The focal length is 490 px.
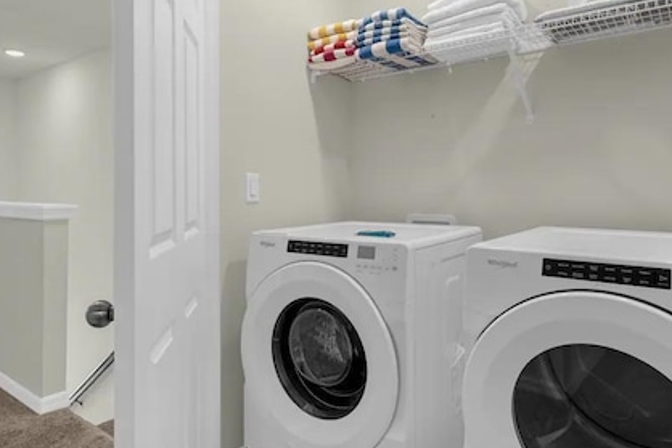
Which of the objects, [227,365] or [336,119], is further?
[336,119]

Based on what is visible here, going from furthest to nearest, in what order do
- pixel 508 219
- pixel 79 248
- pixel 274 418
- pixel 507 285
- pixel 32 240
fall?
1. pixel 79 248
2. pixel 32 240
3. pixel 508 219
4. pixel 274 418
5. pixel 507 285

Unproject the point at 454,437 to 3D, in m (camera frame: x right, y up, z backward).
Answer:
(0.39, -0.70, -1.72)

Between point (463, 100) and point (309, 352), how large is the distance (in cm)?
122

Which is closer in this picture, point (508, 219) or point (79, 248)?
point (508, 219)

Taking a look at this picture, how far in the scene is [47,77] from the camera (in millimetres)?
4911

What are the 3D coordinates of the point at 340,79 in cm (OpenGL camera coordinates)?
(2, 71, -236)

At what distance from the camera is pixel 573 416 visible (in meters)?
1.21

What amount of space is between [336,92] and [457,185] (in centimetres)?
73

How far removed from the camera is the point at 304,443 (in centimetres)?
161

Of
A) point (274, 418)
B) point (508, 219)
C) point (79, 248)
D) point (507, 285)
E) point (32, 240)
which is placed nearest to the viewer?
point (507, 285)

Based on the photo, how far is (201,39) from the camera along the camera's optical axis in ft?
5.08

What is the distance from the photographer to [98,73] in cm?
429

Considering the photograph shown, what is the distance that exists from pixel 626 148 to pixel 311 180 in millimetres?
1230

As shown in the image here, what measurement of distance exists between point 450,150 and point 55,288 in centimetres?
207

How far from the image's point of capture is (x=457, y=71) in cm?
211

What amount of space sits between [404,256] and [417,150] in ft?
3.12

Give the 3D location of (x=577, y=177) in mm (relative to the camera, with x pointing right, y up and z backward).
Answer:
(902, 180, -1857)

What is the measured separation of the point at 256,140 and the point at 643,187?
1.41 meters

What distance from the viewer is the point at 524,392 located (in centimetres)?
120

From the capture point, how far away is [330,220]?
2349 mm

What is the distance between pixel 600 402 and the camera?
120 cm

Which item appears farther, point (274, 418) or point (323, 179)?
point (323, 179)
